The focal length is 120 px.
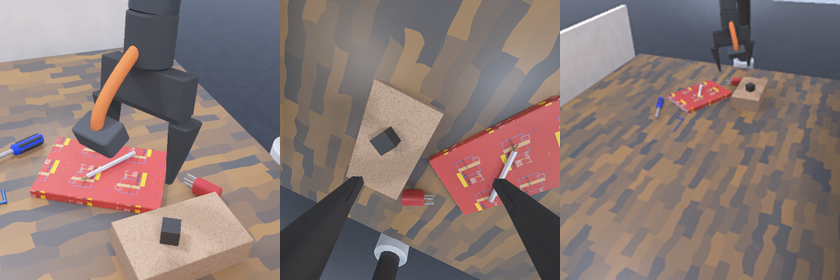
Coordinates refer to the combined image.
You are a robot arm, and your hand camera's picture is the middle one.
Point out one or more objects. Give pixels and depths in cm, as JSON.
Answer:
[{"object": "pencil", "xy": [505, 170], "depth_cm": 19.3}, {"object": "book", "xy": [492, 152], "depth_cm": 19.3}, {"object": "cube", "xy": [385, 141], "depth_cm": 14.7}, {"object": "box", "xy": [407, 127], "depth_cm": 16.4}, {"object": "charger", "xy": [415, 198], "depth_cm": 23.1}]

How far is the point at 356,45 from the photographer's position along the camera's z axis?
0.585ft

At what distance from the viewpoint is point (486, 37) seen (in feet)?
0.51

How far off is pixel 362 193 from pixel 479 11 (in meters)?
0.37

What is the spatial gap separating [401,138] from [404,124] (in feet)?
0.07

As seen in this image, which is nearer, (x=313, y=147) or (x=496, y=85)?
(x=496, y=85)

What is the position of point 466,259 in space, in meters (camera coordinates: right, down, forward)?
(0.121, 0.311, 0.314)

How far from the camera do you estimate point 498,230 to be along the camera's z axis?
266mm

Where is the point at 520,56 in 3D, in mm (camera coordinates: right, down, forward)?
(131, -110, 159)

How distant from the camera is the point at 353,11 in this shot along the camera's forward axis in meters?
0.17

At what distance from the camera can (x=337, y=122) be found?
0.740ft

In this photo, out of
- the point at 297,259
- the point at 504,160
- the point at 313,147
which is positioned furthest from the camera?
the point at 313,147

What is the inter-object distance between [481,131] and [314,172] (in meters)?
0.36

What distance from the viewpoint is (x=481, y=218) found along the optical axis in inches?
10.27

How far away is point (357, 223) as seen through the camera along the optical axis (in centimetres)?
138.4

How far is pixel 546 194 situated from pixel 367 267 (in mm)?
2432

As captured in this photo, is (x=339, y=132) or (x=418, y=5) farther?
(x=339, y=132)

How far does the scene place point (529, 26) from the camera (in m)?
0.15
